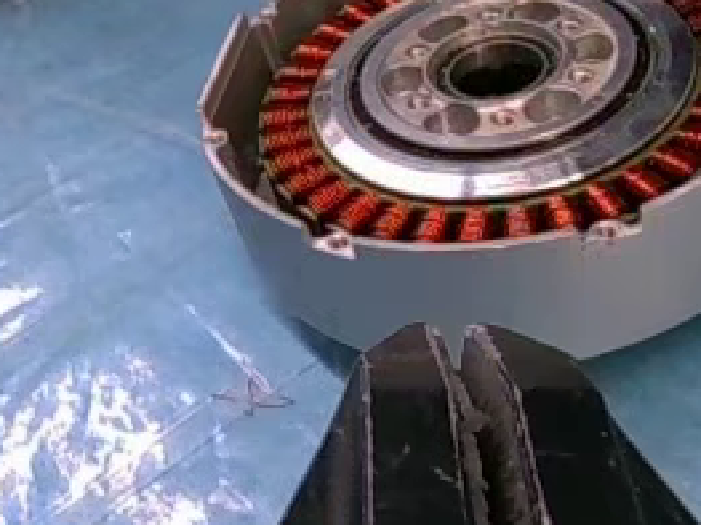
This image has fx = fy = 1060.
* **depth to the point at (590, 417):** 8 centimeters
* **dist the point at (366, 206) to the point at (9, 166):** 10 centimeters
* **range the point at (590, 417) to the point at (270, 262):** 9 centimeters
* **lens-to-point at (270, 262) distance:** 16 centimeters
